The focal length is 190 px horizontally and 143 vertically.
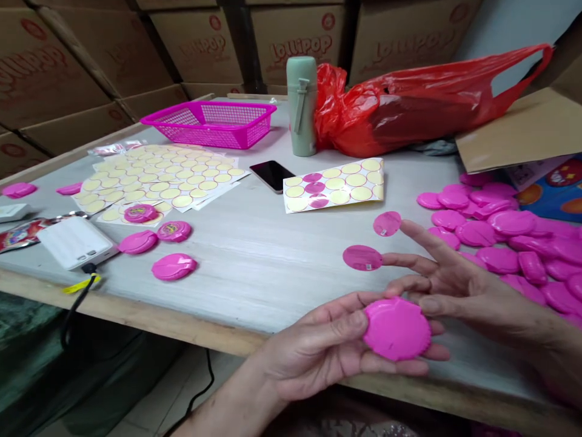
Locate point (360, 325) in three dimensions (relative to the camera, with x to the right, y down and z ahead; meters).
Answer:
(0.054, 0.110, 0.143)

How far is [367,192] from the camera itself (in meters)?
0.364

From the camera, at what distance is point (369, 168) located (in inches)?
15.32

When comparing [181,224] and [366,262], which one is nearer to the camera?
[366,262]

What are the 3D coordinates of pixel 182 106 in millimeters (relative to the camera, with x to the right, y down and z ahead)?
(-362, -503, 678)

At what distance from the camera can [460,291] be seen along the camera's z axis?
17.2 cm

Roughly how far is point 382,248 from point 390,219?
0.405 feet

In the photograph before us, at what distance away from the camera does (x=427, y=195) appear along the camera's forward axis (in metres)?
0.361

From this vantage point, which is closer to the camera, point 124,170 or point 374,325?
point 374,325

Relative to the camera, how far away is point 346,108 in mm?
427

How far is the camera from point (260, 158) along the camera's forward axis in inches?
21.42

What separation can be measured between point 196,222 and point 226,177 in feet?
0.552

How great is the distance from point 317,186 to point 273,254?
0.202m

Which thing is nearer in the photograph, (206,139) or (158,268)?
(158,268)

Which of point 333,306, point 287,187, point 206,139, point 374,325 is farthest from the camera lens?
point 206,139

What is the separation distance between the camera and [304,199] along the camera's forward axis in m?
0.384

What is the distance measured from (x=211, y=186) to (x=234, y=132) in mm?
225

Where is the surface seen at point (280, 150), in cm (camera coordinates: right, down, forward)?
(-2.9, -27.6, 58.5)

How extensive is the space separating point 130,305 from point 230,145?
0.542m

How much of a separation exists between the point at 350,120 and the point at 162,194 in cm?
47.4

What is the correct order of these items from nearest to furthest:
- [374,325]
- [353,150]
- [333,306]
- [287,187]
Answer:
[374,325]
[333,306]
[287,187]
[353,150]

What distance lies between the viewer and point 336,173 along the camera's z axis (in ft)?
1.328

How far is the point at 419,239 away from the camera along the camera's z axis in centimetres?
18.3
